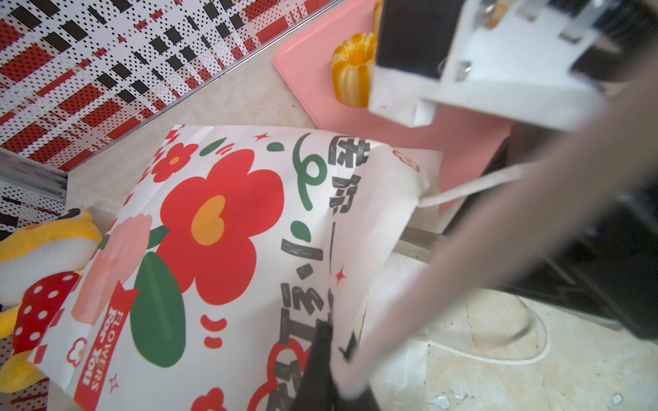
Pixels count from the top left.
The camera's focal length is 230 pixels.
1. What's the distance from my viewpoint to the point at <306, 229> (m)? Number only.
0.143
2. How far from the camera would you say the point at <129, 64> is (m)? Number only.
0.407
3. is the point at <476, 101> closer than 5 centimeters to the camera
No
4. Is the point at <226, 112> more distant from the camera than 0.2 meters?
Yes
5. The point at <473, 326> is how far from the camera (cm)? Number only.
20.9
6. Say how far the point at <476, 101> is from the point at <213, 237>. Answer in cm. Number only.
16.2
